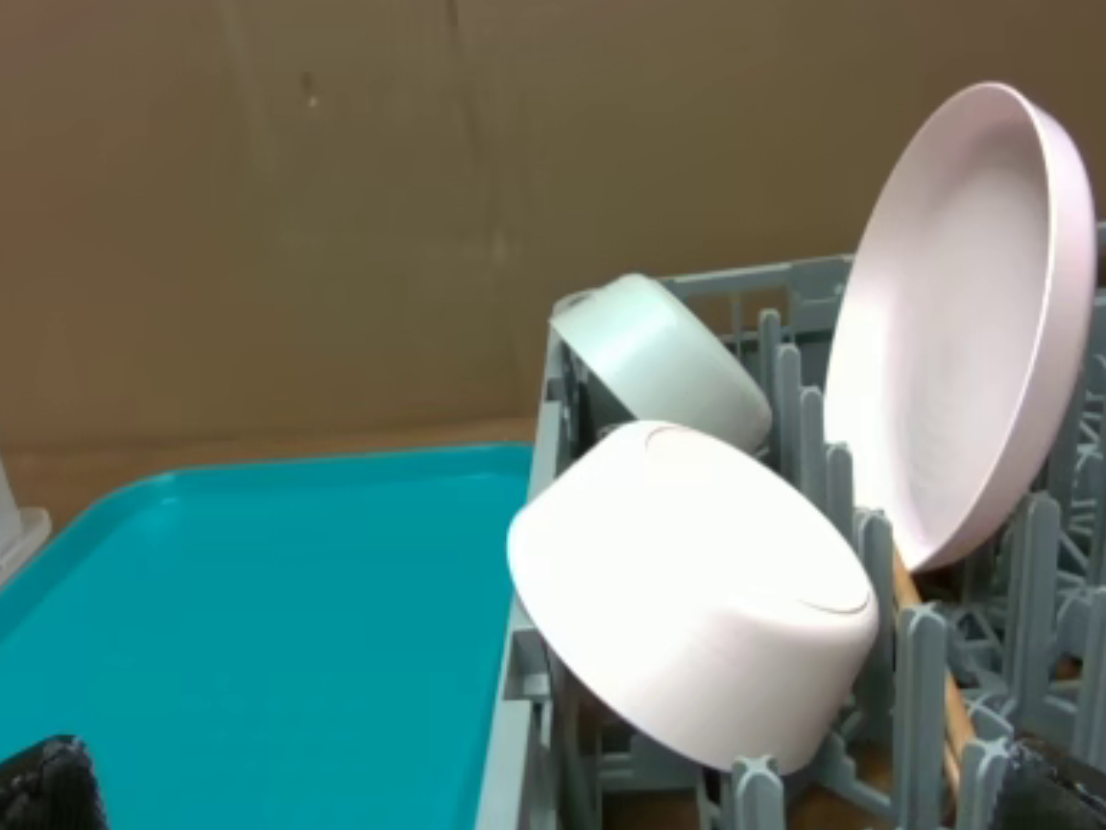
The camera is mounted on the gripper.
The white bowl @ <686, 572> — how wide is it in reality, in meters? ~0.103 meters
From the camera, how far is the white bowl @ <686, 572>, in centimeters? ~24.7 centimeters
